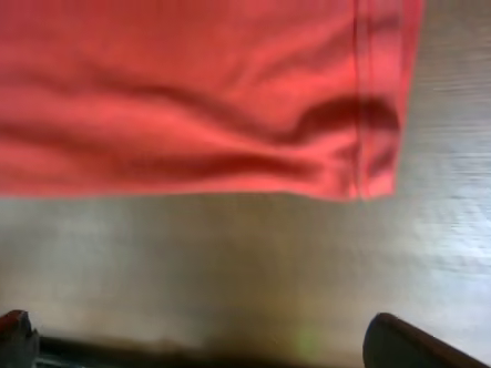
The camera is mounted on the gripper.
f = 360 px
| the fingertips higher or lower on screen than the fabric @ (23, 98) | lower |
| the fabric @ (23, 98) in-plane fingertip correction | 0.12 m to the left, 0.03 m up |
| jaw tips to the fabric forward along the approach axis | 0.17 m |
